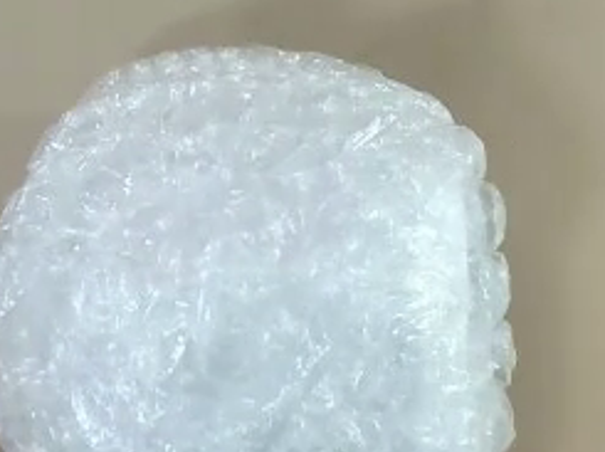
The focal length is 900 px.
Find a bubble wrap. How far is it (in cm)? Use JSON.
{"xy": [233, 302], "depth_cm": 9.8}
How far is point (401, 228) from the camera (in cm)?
9.9
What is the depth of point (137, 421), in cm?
10.1
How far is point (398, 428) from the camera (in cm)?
10.1
